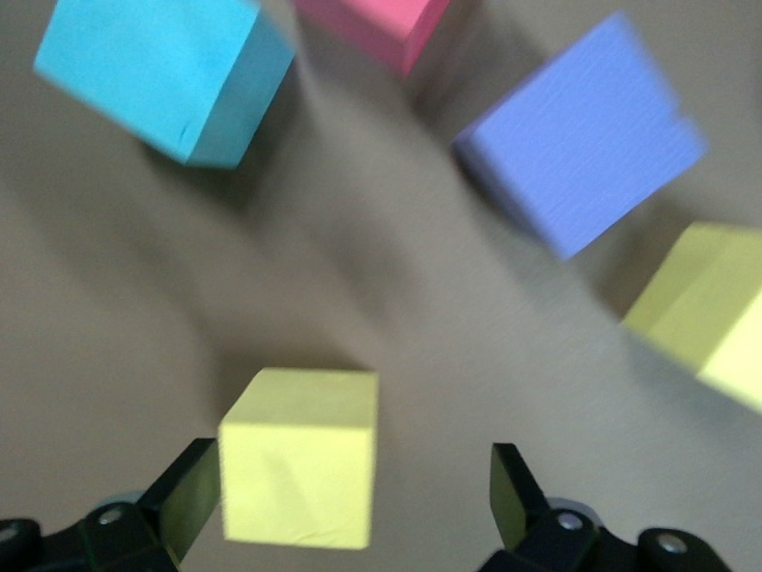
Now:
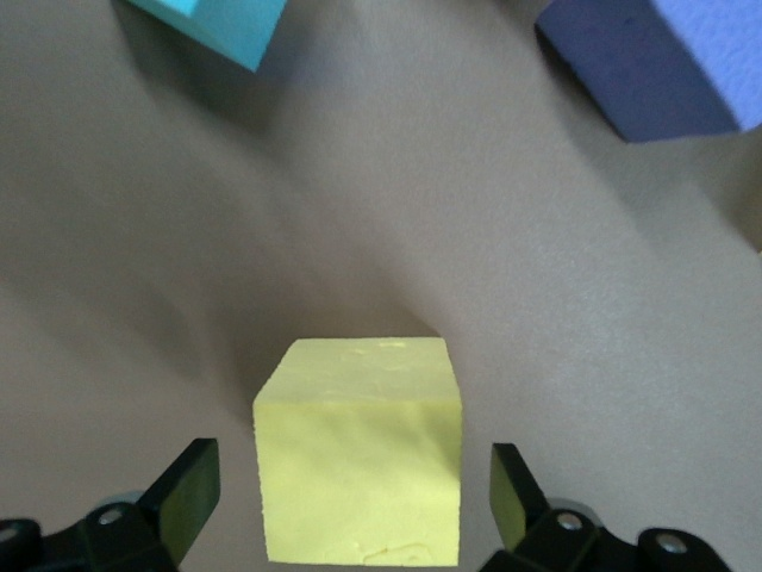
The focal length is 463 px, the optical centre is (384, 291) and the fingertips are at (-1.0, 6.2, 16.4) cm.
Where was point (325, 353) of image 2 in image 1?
[282, 382]
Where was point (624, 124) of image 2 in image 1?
[515, 223]
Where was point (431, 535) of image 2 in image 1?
[348, 525]
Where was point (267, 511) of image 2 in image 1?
[227, 502]
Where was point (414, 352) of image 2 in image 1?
[348, 386]
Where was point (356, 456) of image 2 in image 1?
[295, 464]
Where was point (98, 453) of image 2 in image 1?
[99, 451]
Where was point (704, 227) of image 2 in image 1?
[581, 297]
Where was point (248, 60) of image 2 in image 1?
[231, 164]
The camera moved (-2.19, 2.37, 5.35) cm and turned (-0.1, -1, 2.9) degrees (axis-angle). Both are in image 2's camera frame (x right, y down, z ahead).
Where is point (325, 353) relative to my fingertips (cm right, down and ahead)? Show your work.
Match in image 1: (282, 382)
Lens distortion: small
Corrected for the turn = (282, 382) rotated by (0.1, 1, -2.9) degrees = (295, 386)
Disparity in y = 386 − 353 = 33 px
Pixels from centre = 386 − 291 = 95 px
Depth = (focal length × move down − pixels from centre × move ahead) / disparity = (463 × 2.37 − 95 × 5.35) / 33 = (1097.31 − 508.25) / 33 = 589.06 / 33 = 17.9 cm
Right of the camera = (x − centre x) × depth / focal length = (325 − 384) × 17.9 / 463 = -2.3 cm
Down from the camera = (y − centre y) × depth / focal length = (353 − 291) × 17.9 / 463 = 2.4 cm
From the fingertips = (right, down, depth) − fingertips = (-2.3, 2.4, 17.9) − (-1.0, 6.2, 16.4) = (-1.3, -3.8, 1.5) cm
Between the fingers? no
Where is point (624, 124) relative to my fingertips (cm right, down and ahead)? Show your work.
Match in image 1: (515, 223)
Lens distortion: small
Corrected for the turn = (515, 223) rotated by (0.1, 1, -2.9) degrees = (520, 215)
Disparity in x = 520 − 624 = -104 px
Pixels from centre = 520 − 384 = 136 px
Depth = (focal length × move right − pixels from centre × move ahead) / disparity = (463 × (-2.19) − 136 × 5.35) / (-104) = (-1013.97 − 727.6) / (-104) = -1741.57 / (-104) = 16.7 cm
Right of the camera = (x − centre x) × depth / focal length = (624 − 384) × 16.7 / 463 = 8.7 cm
Down from the camera = (y − centre y) × depth / focal length = (124 − 291) × 16.7 / 463 = -6.0 cm
From the fingertips = (right, down, depth) − fingertips = (8.7, -6.0, 16.7) − (-1.0, 6.2, 16.4) = (9.7, -12.2, 0.3) cm
Between the fingers? no
